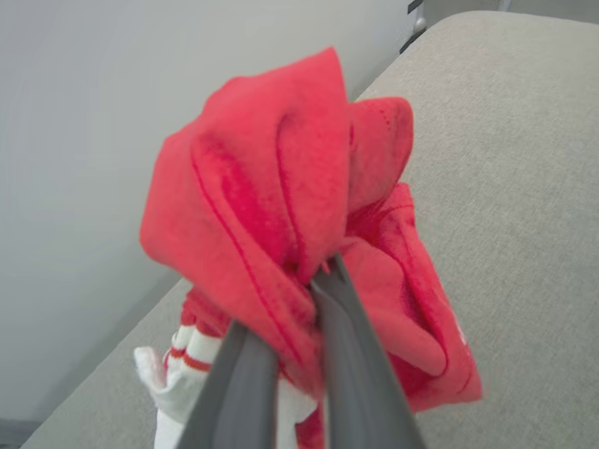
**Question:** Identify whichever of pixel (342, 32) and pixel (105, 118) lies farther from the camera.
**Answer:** pixel (342, 32)

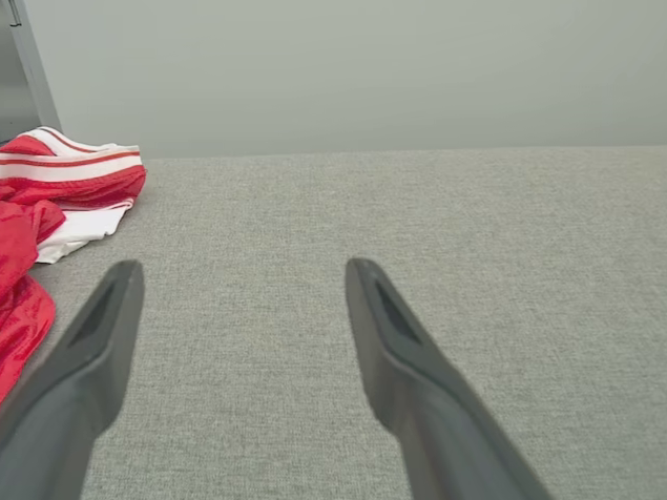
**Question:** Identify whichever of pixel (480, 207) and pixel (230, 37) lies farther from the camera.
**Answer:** pixel (230, 37)

